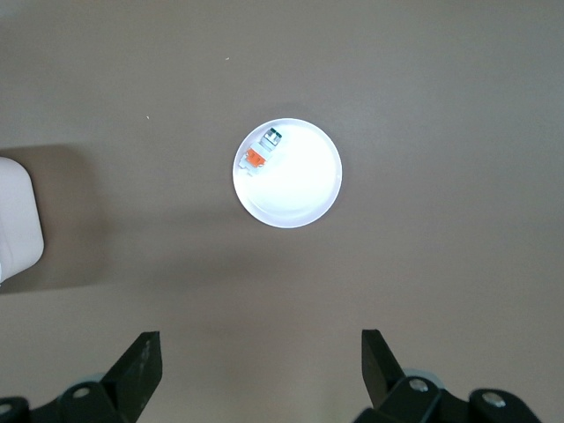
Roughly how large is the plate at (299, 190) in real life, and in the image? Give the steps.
Actual span ≈ 18.7 cm
Opposite edges: (287, 118), (287, 228)
Span in the image = 228 − 118 = 110 px
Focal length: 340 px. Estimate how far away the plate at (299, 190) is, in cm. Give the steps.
Distance = focal length × actual span ÷ span in the image = 340 × 18.7 ÷ 110 = 57.8 cm
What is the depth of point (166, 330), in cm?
63.4
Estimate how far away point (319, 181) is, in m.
0.591
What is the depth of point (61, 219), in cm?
60.4
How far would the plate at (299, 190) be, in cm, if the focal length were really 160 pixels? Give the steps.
Distance = focal length × actual span ÷ span in the image = 160 × 18.7 ÷ 110 = 27.2 cm
